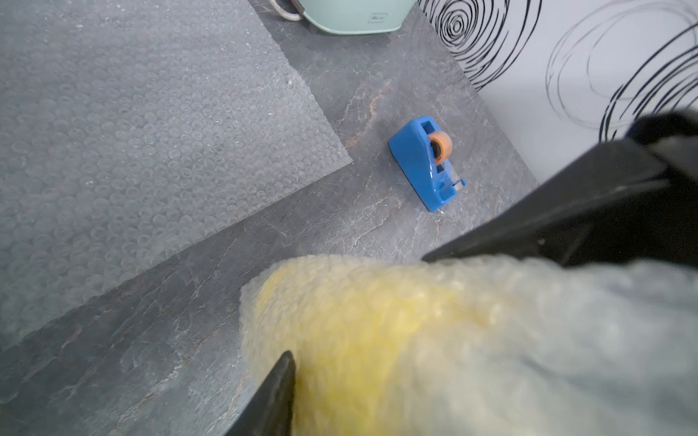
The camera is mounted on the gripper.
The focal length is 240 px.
Prompt: If someone wants the gripper to back off from the blue tape dispenser at (427, 162), which way, left or right, should they move it in the camera's view?
Response: Left.

Prompt: Trimming the image from the top edge downward, which of the blue tape dispenser at (427, 162) or the toaster at (351, 15) stays visible longer?
Response: The blue tape dispenser.

Prompt: Scanning this photo from bottom to top, which do you reach first, the blue tape dispenser at (427, 162) or the toaster at (351, 15)?
Response: The blue tape dispenser.

